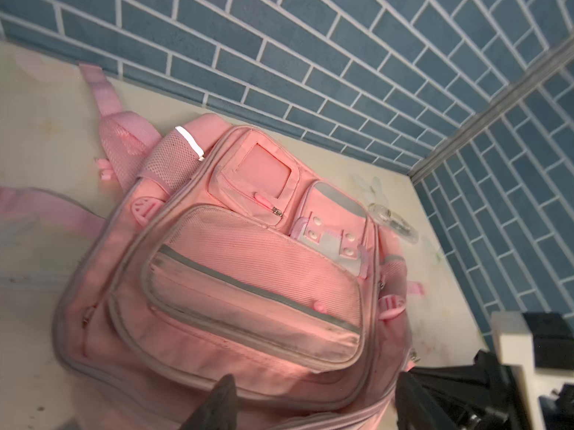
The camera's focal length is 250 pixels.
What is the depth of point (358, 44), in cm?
44.1
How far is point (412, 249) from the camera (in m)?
0.607
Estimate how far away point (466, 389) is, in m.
0.232
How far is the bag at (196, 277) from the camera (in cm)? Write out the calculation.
Actual size ≈ 37.8 cm
Edge pixels: (71, 278), (406, 276)
Size in pixels = sqrt((406 - 71)^2 + (278 - 276)^2) = 335 px
Depth = focal length * actual size / size in pixels = 250 * 37.8 / 335 = 28.2 cm
